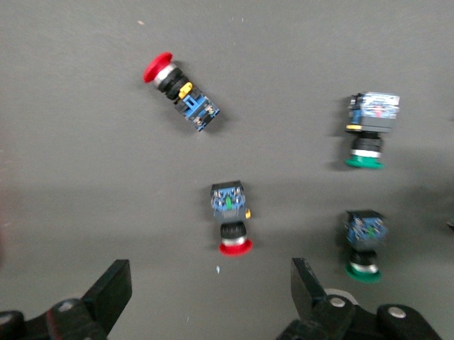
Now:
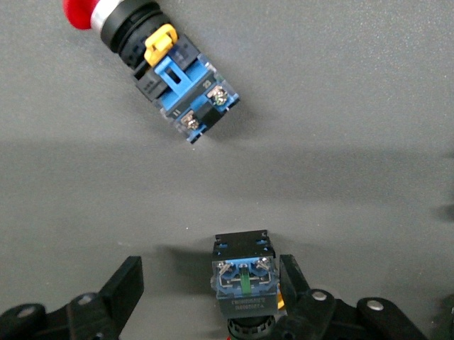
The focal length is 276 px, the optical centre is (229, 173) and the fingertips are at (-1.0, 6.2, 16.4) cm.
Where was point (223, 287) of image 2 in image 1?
[217, 206]
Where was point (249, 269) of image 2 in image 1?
[230, 195]
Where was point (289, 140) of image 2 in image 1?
[246, 131]
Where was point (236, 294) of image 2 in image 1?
[224, 209]
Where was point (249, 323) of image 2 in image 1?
[231, 225]
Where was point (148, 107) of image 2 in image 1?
[179, 116]
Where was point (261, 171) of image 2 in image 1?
[234, 147]
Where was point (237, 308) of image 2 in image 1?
[225, 217]
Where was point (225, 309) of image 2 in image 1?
[218, 218]
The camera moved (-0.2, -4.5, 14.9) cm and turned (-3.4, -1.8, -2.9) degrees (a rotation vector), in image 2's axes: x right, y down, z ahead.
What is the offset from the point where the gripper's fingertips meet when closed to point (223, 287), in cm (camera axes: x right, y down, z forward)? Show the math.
Match in image 1: (217, 206)
Lens distortion: small
Without the rotation = (217, 206) rotated by (3.4, 1.8, 2.9) degrees = (224, 189)
Shift in y = 189 - 287 = -98 px
Pixels from centre = 189 - 173 = 16 px
Depth = (focal length * move down - pixels from centre * move ahead) / shift = (276 * (-4.5) - 16 * 14.9) / (-98) = (-1242 - 238.4) / (-98) = -1480.4 / (-98) = 15.1 cm
Right of the camera = (x - centre x) * depth / focal length = (223 - 229) * 15.1 / 276 = -0.3 cm
Down from the camera = (y - centre y) * depth / focal length = (287 - 173) * 15.1 / 276 = 6.2 cm
Offset = (right, down, depth) - fingertips = (-0.3, 6.2, 15.1) - (-1.0, 6.2, 16.4) = (0.7, 0.0, -1.3) cm
If I closed now, would that point be between the fingertips? yes
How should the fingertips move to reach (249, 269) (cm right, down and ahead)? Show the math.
Match in image 1: (230, 195)
Lens distortion: small
Without the rotation = (230, 195) rotated by (3.4, 1.8, 2.9) degrees = (238, 179)
Shift in y = 179 - 269 = -90 px
Pixels from centre = 179 - 173 = 6 px
Depth = (focal length * move down - pixels from centre * move ahead) / shift = (276 * (-4.5) - 6 * 14.9) / (-90) = (-1242 - 89.4) / (-90) = -1331.4 / (-90) = 14.8 cm
Right of the camera = (x - centre x) * depth / focal length = (249 - 229) * 14.8 / 276 = 1.1 cm
Down from the camera = (y - centre y) * depth / focal length = (269 - 173) * 14.8 / 276 = 5.1 cm
Offset = (right, down, depth) - fingertips = (1.1, 5.1, 14.8) - (-1.0, 6.2, 16.4) = (2.1, -1.1, -1.6) cm
If I closed now, would that point be between the fingertips? maybe
